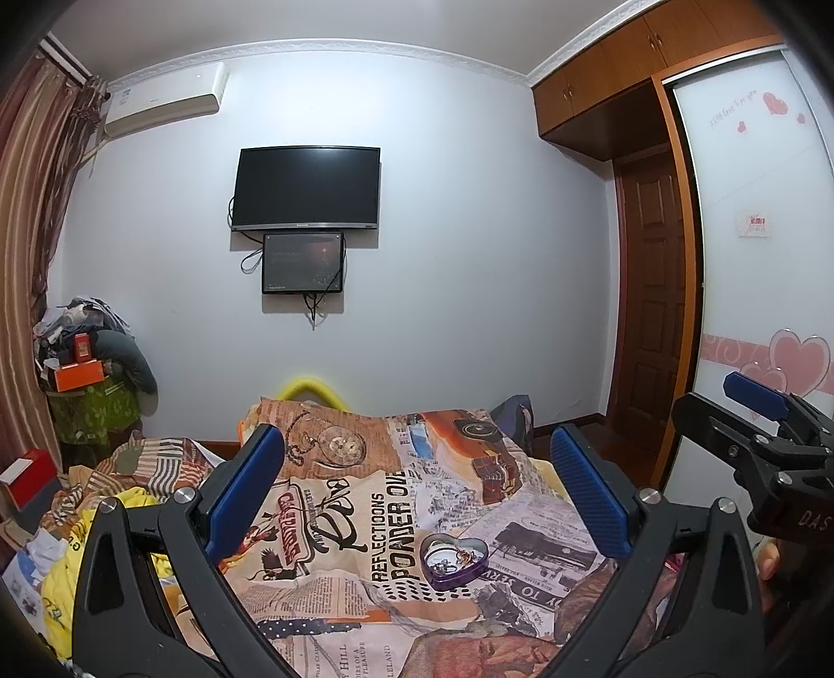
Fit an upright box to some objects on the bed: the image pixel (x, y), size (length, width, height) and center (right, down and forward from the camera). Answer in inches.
1. purple heart-shaped tin: [448, 563], [3.7, 3.6, 0.9], [2.1, 12.6, 15.1] in

